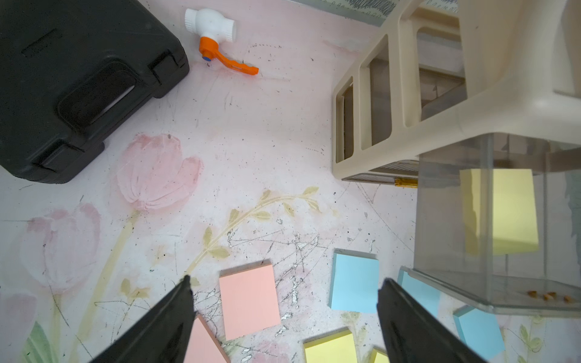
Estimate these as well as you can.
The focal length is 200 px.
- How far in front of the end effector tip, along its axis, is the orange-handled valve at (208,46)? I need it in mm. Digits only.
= 301
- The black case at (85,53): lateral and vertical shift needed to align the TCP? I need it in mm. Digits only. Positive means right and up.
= [-236, 101]
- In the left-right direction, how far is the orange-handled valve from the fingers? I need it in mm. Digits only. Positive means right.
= -119
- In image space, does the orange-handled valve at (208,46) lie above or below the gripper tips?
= above
